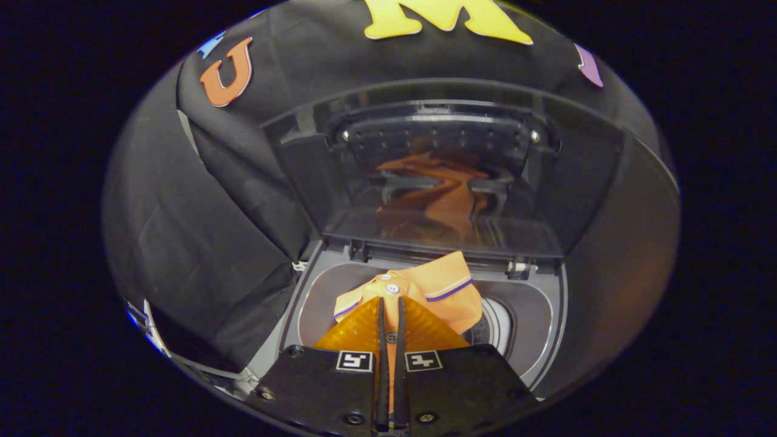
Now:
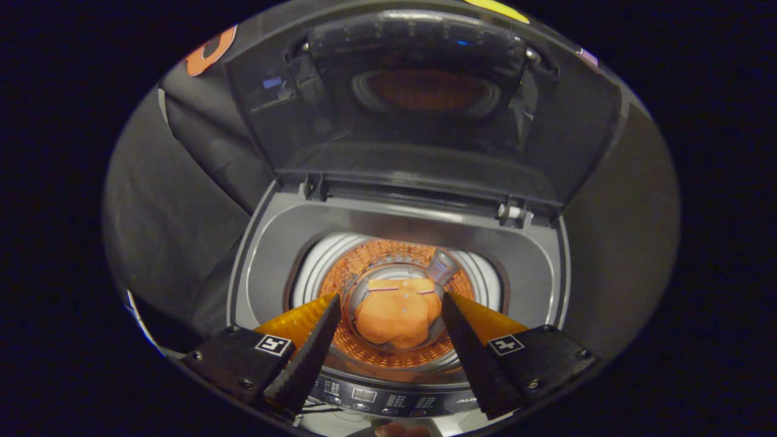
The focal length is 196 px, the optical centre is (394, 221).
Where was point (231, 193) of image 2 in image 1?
[265, 229]
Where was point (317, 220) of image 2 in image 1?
[359, 274]
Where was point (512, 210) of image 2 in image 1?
[518, 265]
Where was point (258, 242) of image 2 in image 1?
[309, 289]
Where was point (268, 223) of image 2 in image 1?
[318, 275]
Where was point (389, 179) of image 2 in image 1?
[420, 247]
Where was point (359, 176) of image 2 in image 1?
[395, 243]
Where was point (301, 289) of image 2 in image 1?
hidden
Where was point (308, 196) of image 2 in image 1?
[352, 257]
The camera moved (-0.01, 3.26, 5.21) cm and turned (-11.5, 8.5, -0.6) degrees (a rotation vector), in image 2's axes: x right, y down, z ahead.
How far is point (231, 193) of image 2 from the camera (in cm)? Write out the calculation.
Same point in image 1: (265, 229)
Lens distortion: too large to triangulate
Depth ≈ 66.5 cm
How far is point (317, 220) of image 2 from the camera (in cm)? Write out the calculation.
Same point in image 1: (359, 274)
Lens distortion: too large to triangulate
Depth ≈ 20.6 cm
